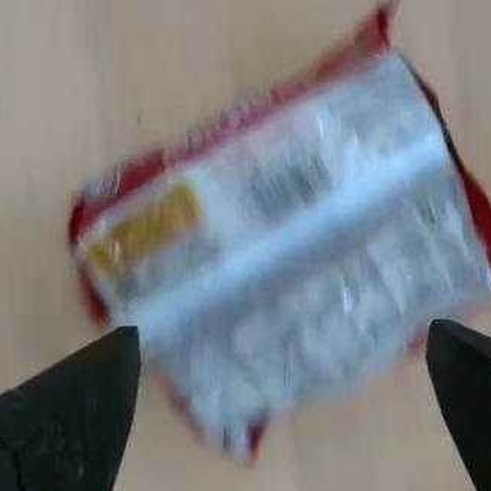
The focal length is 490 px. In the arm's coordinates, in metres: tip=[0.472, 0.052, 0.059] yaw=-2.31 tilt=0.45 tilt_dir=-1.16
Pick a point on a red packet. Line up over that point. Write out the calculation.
Red packet: at (296, 240)
Where the gripper would land: (243, 342)
Gap right in the picture: about 0.015 m
Gap up in the picture: about 0.030 m
Picture right, in the arm's axes = (cos(yaw), sin(yaw)) = (cos(-2.31), sin(-2.31)) = (-0.674, -0.739)
Picture up, in the arm's axes = (-sin(yaw), cos(yaw)) = (0.739, -0.674)
Move = gap right * picture right + gap up * picture up = 0.015 * (-0.674, -0.739) + 0.030 * (0.739, -0.674) = (0.012, -0.031) m
New position = tip + move = (0.472, 0.052) + (0.012, -0.031) = (0.484, 0.021) m
Distance to move = sqrt(0.012^2 + (-0.031)^2) = 0.033 m
Already lined up (within 0.02 m)? 0.033 >= 0.02, so no
